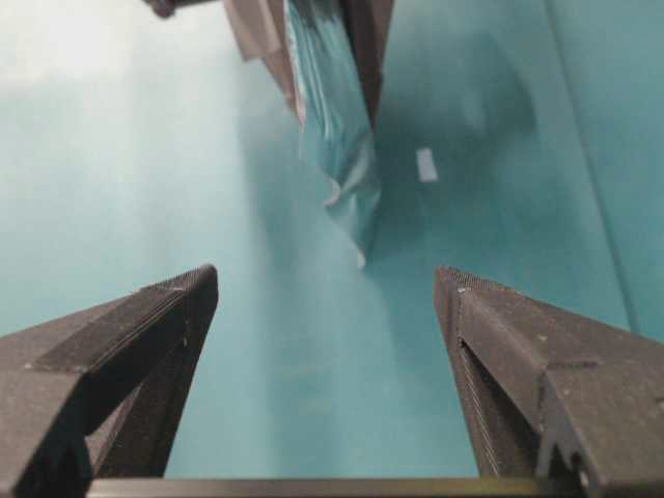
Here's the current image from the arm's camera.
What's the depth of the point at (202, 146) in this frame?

~382 mm

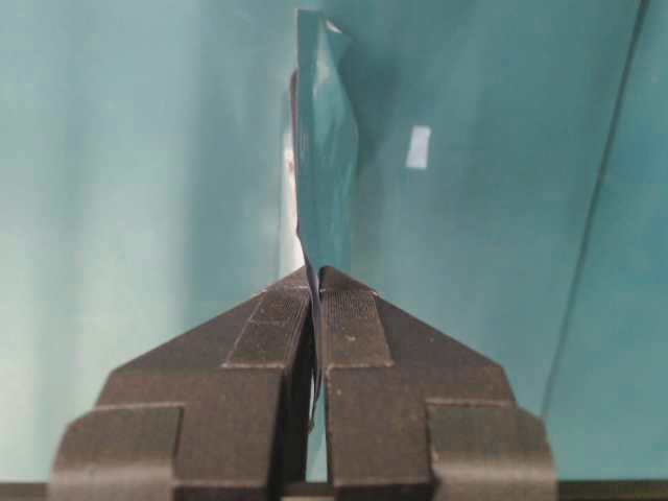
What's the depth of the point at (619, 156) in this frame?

~315 mm

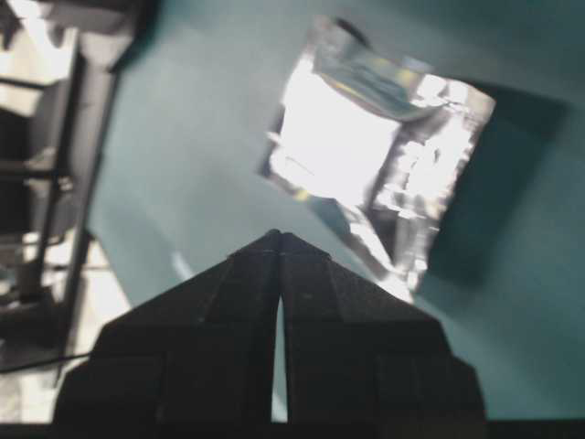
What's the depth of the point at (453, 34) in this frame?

~313 mm

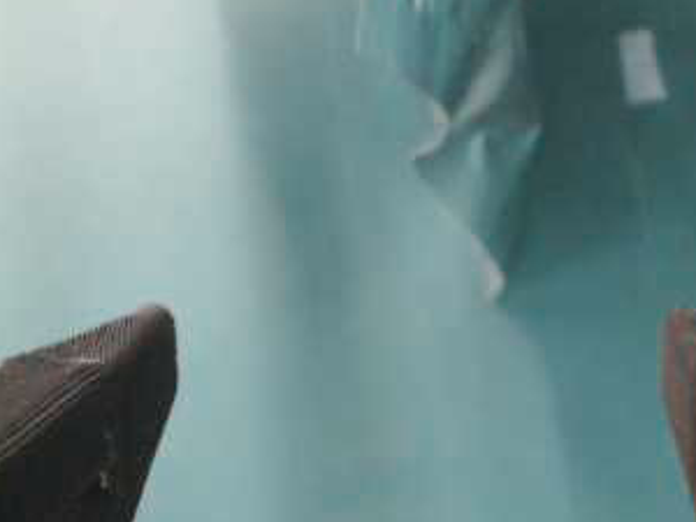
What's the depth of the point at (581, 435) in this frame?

~346 mm

